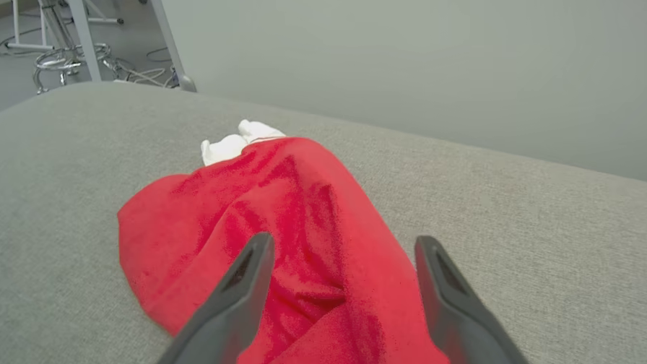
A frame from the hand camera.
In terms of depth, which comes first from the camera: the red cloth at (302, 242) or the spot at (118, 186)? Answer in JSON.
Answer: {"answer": "red cloth at (302, 242)"}
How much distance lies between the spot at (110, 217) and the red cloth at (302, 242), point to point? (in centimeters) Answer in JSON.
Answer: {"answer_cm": 18.7}
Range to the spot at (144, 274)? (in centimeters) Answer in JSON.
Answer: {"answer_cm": 23.7}
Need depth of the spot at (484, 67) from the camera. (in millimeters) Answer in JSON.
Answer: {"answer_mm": 534}
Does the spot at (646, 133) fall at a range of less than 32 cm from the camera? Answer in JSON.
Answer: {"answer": false}
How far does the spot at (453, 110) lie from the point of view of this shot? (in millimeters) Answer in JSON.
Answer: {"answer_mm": 595}
